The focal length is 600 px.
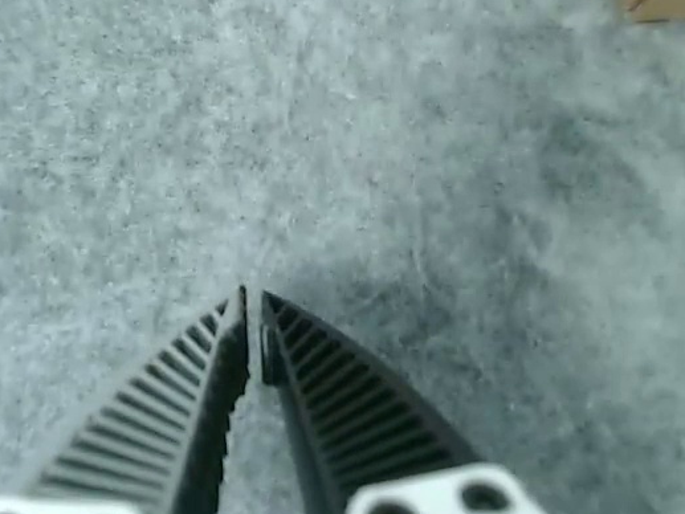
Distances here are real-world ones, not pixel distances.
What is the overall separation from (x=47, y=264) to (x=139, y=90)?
5.2 centimetres

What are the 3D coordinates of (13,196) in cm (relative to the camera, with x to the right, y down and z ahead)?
(-8.6, -1.6, 15.3)

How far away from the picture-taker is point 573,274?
0.162 metres

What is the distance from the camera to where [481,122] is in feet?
0.535

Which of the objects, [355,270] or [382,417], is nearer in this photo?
[382,417]

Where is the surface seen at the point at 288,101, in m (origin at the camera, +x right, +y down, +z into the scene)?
(-0.015, -0.042, 0.159)

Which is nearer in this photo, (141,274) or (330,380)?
(330,380)

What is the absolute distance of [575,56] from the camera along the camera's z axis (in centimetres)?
16.5

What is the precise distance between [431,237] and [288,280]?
0.040m

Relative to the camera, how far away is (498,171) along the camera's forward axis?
163 mm

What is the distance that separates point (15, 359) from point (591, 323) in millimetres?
149

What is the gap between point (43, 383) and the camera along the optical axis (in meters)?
0.152

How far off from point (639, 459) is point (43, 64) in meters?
0.186

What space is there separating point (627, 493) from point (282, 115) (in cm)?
13.1

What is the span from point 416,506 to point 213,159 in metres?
0.109

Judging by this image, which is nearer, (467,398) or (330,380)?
(330,380)

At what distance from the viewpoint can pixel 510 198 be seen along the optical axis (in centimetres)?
16.3

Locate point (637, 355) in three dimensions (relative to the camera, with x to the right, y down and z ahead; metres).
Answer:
(0.076, 0.025, 0.162)

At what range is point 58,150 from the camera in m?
0.154

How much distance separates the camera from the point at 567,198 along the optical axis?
0.163 meters

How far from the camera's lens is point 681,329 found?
6.41 inches
